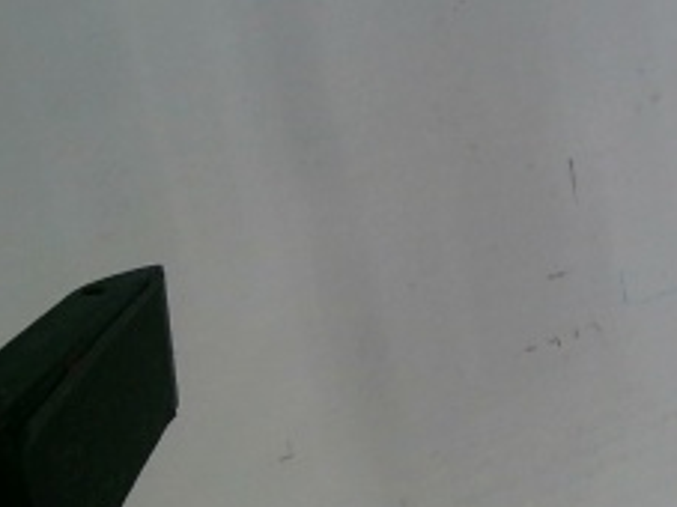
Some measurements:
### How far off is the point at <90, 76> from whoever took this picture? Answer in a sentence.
Its depth is about 22.6 centimeters.

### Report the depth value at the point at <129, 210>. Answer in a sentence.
The depth is 23.5 centimeters.

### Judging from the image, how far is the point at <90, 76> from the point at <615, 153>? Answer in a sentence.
I'd say 19.4 centimeters.

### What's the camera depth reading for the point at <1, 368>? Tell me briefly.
Roughly 7.1 centimeters.

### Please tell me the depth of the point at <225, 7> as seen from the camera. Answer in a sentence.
That's 22.6 centimeters.

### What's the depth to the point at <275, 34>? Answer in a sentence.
I'd estimate 22.8 centimeters.

